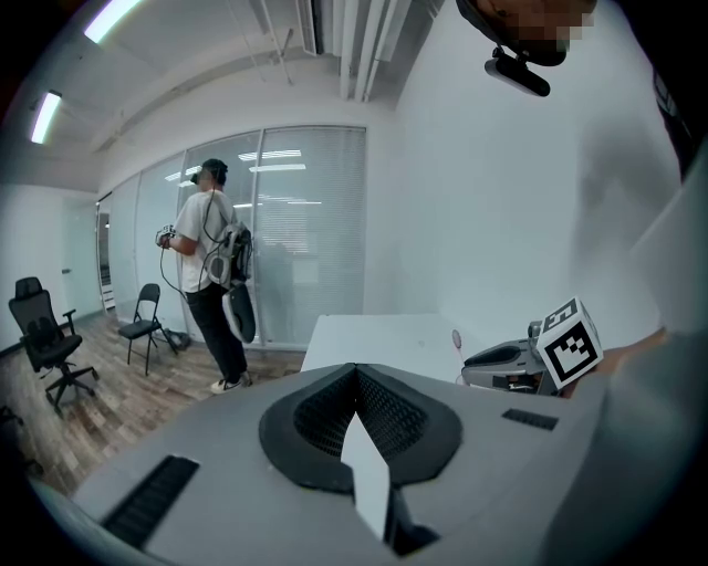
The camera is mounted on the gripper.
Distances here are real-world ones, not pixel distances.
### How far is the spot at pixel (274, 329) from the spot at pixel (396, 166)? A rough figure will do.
2.1 m.

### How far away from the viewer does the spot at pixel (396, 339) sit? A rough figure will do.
0.6 m.

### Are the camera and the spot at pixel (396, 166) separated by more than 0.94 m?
Yep.

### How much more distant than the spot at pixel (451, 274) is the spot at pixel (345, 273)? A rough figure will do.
0.9 m.

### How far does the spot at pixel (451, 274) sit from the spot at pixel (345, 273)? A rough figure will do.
1.0 m.

